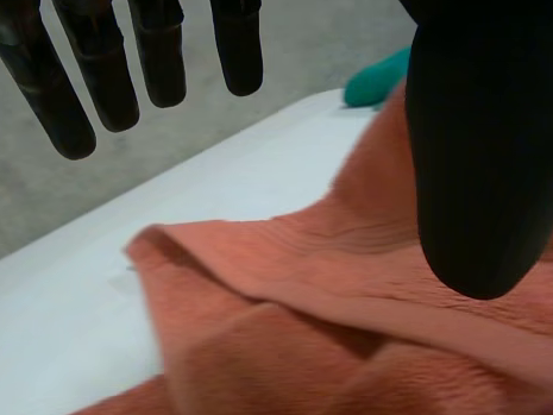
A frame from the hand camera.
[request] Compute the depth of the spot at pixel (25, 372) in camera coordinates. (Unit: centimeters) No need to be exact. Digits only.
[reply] 30
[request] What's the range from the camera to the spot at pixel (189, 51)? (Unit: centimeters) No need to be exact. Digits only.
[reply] 81
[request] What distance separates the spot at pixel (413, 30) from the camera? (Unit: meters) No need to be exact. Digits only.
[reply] 1.23
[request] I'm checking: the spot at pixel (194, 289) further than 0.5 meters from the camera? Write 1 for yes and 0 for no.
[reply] 0
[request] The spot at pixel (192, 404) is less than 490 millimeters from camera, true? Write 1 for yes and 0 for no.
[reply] 1
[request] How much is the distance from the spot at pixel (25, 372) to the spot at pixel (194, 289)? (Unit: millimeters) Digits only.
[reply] 130
